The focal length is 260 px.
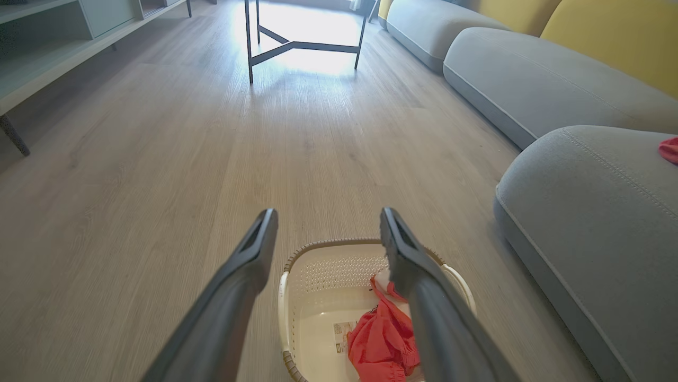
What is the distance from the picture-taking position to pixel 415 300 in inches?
2.82

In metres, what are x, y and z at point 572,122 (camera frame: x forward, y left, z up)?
(0.854, -0.810, 0.206)

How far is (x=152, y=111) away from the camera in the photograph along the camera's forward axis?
100.2cm

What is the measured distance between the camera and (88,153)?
79.2cm

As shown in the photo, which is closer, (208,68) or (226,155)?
(226,155)

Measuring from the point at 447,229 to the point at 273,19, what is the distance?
2.355m

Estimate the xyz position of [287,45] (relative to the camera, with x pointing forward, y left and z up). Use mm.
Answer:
(1444, 269, 769)

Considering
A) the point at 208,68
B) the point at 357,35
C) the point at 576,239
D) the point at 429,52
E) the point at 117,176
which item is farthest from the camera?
the point at 357,35

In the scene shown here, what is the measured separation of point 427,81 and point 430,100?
0.927ft

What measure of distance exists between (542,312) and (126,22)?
191.1 centimetres

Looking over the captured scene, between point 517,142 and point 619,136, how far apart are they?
651mm

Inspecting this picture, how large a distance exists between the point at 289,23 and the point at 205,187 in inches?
79.86

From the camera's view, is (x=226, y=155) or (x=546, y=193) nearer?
(x=546, y=193)

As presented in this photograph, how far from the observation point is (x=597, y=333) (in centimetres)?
44.5

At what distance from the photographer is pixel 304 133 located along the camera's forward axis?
1.021m

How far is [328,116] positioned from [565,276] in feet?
3.084

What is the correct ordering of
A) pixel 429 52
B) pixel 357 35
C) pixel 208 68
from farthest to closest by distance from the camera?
pixel 357 35
pixel 429 52
pixel 208 68

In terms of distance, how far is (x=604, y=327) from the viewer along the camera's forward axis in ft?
1.425

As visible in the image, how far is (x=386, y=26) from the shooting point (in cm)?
247.4

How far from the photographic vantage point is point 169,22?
1850mm

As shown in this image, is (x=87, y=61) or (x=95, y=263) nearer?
(x=95, y=263)

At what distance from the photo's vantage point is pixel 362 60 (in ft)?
5.817

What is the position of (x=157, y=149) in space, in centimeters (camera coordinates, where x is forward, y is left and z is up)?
(84.7, 58.9, 11.0)
